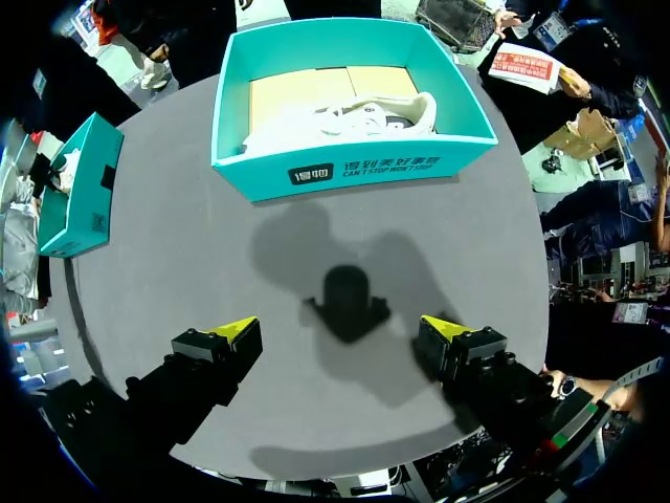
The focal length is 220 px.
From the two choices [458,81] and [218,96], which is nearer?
[218,96]

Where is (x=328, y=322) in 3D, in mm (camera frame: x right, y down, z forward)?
(-18, 124, 324)

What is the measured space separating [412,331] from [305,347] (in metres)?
0.176

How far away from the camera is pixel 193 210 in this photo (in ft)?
1.077

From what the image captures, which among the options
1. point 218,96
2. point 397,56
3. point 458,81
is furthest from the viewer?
point 397,56

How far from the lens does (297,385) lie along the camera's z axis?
1.008 ft

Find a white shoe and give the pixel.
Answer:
[345, 116]

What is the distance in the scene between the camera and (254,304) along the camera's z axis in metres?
0.319

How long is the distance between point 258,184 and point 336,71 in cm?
31.8

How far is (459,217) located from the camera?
0.360m

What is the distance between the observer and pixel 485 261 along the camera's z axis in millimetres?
355

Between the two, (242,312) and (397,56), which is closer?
(242,312)

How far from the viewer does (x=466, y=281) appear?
0.348 metres

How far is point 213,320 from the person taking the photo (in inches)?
12.21

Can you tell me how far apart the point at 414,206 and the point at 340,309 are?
0.673 feet

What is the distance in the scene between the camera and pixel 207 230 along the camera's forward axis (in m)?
0.327

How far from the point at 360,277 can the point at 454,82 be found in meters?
0.364

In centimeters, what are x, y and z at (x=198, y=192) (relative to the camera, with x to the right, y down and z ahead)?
(-25.3, -8.7, 33.2)
